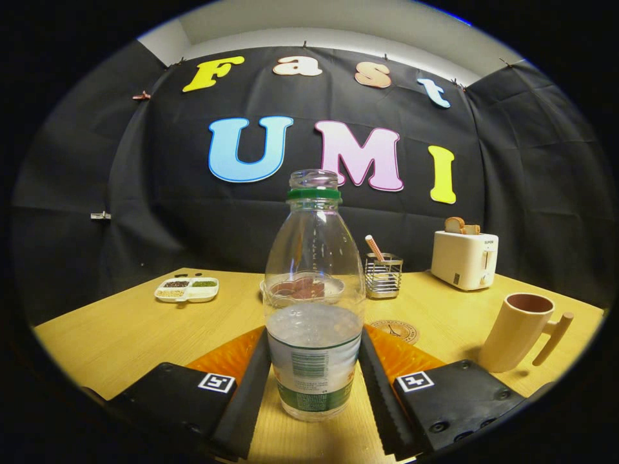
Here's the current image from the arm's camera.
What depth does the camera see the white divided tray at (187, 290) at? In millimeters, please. Roughly 387 mm.
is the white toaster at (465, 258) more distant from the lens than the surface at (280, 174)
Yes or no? no
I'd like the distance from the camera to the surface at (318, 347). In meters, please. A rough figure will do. About 0.10 m.
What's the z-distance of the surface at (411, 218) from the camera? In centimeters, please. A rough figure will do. 73 cm from the camera.
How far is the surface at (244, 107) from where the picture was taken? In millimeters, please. Roughly 641 mm from the viewpoint.
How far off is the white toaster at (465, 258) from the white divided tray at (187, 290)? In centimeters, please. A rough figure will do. Estimated: 66 cm.
